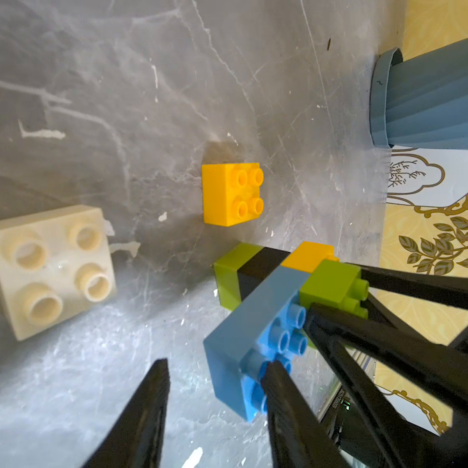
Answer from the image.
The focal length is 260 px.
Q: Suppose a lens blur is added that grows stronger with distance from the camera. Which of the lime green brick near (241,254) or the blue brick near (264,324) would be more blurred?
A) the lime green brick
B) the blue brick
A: A
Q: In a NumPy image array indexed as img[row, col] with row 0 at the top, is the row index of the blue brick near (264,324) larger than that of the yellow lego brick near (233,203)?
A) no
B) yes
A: B
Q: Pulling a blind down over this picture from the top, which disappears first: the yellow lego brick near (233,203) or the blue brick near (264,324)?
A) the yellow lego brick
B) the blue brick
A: A
